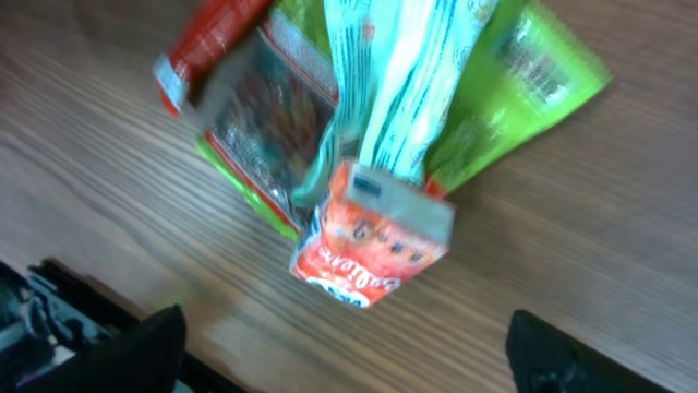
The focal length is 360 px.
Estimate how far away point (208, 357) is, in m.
0.336
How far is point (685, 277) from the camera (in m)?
0.162
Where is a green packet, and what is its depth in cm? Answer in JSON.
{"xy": [534, 74], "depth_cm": 14.9}
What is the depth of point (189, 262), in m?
0.299
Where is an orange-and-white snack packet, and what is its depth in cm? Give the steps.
Location: (376, 236)
Edge pixels: (314, 212), (425, 267)
Span in pixels = sqrt((425 - 314)^2 + (267 - 212)^2) = 124 px
Physical span: about 4.9 cm
Depth = focal length * physical span / span in pixels = 360 * 4.9 / 124 = 14.2 cm
